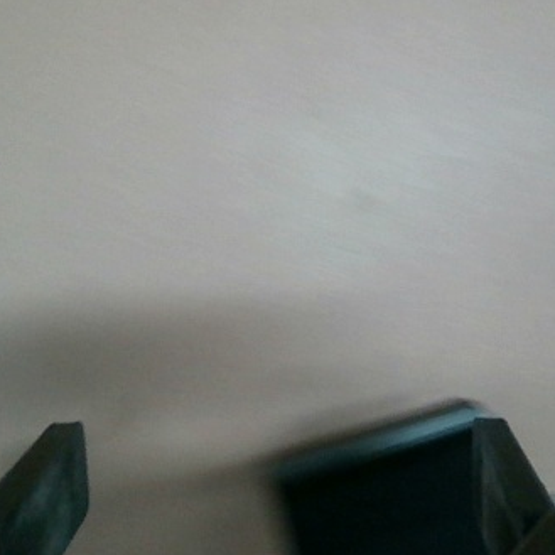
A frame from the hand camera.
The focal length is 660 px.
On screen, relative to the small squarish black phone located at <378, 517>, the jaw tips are higher.
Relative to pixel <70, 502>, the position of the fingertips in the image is higher.
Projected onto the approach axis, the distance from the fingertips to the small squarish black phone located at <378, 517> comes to 4.2 centimetres.
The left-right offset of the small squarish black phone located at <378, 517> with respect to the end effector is 2.8 centimetres to the right.
